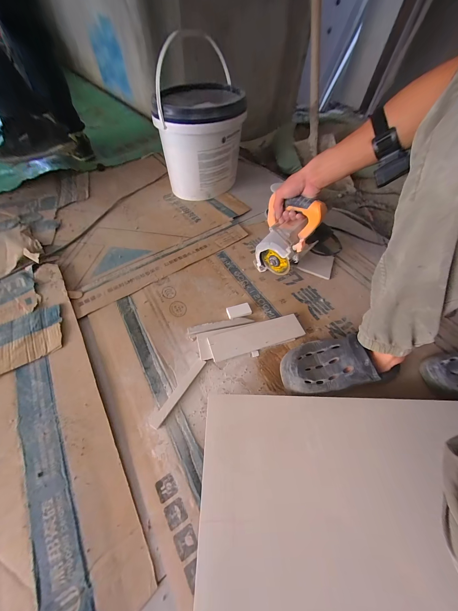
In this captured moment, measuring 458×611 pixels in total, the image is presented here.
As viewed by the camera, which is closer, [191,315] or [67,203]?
[191,315]

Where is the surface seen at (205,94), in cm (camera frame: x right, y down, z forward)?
(-8.4, -75.8, 77.5)

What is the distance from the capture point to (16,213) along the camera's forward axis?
77.8cm

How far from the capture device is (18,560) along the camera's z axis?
0.317 metres

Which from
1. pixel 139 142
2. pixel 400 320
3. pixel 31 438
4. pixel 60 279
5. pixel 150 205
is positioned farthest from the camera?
pixel 139 142

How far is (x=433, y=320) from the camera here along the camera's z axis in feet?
0.943

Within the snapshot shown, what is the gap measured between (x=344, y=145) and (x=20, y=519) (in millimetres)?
863

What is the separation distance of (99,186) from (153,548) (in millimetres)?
1130

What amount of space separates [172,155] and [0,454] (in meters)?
0.891

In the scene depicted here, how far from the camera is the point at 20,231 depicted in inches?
28.25

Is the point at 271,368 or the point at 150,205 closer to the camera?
the point at 271,368

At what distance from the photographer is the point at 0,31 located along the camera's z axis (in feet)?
2.439

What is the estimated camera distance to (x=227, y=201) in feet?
2.869

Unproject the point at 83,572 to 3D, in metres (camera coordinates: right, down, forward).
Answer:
(-0.212, 0.388, 0.314)

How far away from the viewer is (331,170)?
451 millimetres

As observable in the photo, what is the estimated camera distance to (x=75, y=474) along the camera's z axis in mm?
372

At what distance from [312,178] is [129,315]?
21.27 inches

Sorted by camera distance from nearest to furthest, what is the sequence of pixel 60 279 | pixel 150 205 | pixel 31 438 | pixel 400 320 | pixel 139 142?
1. pixel 400 320
2. pixel 31 438
3. pixel 60 279
4. pixel 150 205
5. pixel 139 142

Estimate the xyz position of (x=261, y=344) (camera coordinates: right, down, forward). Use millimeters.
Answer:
(78, 93, 515)

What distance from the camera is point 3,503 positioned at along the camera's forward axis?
0.350 m

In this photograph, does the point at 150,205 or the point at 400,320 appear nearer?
the point at 400,320

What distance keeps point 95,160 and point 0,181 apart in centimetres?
38.0

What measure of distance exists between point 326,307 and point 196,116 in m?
0.697
